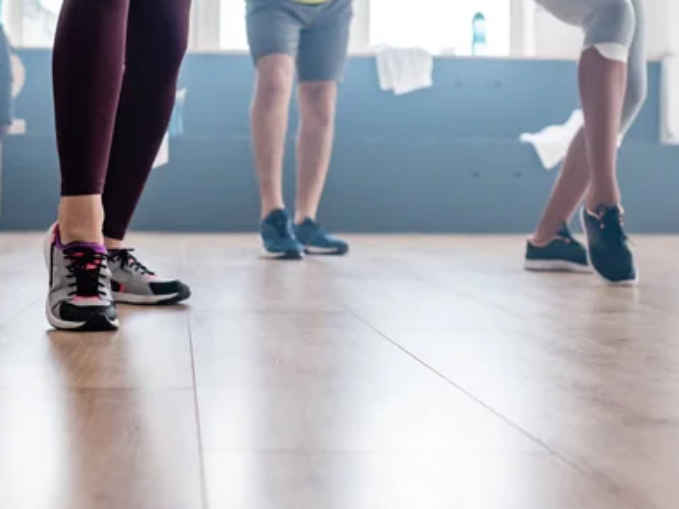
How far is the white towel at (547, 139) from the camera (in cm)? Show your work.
Endpoints: (520, 141), (582, 112)
True span ~ 31.1 cm
Span in pixels = sqrt((582 - 520)**2 + (141 - 112)**2) = 68 px
Focal length ~ 940 px
Depth = focal length * true span / span in pixels = 940 * 31.1 / 68 = 429.9 cm
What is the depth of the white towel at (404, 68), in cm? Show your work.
Endpoints: (376, 69), (433, 69)
True span ~ 28.4 cm
Span in pixels = 433 - 376 = 57 px
Depth = focal length * true span / span in pixels = 940 * 28.4 / 57 = 468.4 cm
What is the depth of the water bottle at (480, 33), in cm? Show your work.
Endpoints: (479, 11), (478, 55)
True span ~ 23.6 cm
Span in pixels = sqrt((479 - 478)**2 + (55 - 11)**2) = 44 px
Depth = focal length * true span / span in pixels = 940 * 23.6 / 44 = 504.2 cm
